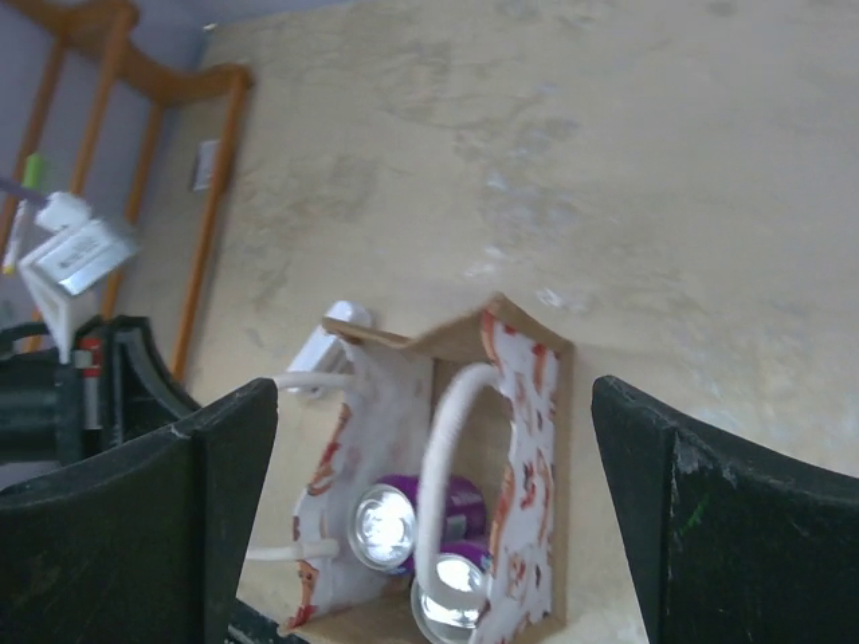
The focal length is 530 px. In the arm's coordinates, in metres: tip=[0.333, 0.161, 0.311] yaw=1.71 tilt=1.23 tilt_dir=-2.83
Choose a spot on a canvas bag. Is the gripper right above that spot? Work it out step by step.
Canvas bag: at (514, 442)
Going straight down, the gripper lands at: (610, 451)
Gap right in the image ≈ -0.033 m
Gap up in the image ≈ -0.002 m
Image right, in the arm's axes = (cos(yaw), sin(yaw)) = (cos(1.71), sin(1.71)) = (-0.139, 0.990)
Image up, in the arm's axes = (-sin(yaw), cos(yaw)) = (-0.990, -0.139)
Move = gap right × image right + gap up × image up = -0.033 × (-0.139, 0.990) + (-0.002) × (-0.990, -0.139) = (0.007, -0.032) m
Target = tip + move = (0.333, 0.161) + (0.007, -0.032) = (0.340, 0.129) m
Distance to move = √(0.007² + (-0.032)²) = 0.033 m
Lined up (within 0.02 m)? 0.033 ≥ 0.02, so no
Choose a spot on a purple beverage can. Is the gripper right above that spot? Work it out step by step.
Purple beverage can: at (383, 519)
Going straight down, the gripper lands at: (610, 451)
Gap right in the image ≈ -0.132 m
Gap up in the image ≈ -0.047 m
Image right, in the arm's axes = (cos(yaw), sin(yaw)) = (cos(1.71), sin(1.71)) = (-0.139, 0.990)
Image up, in the arm's axes = (-sin(yaw), cos(yaw)) = (-0.990, -0.139)
Move = gap right × image right + gap up × image up = -0.132 × (-0.139, 0.990) + (-0.047) × (-0.990, -0.139) = (0.065, -0.124) m
Target = tip + move = (0.333, 0.161) + (0.065, -0.124) = (0.398, 0.037) m
Distance to move = √(0.065² + (-0.124)²) = 0.140 m
Lined up (within 0.02 m)? 0.140 ≥ 0.02, so no
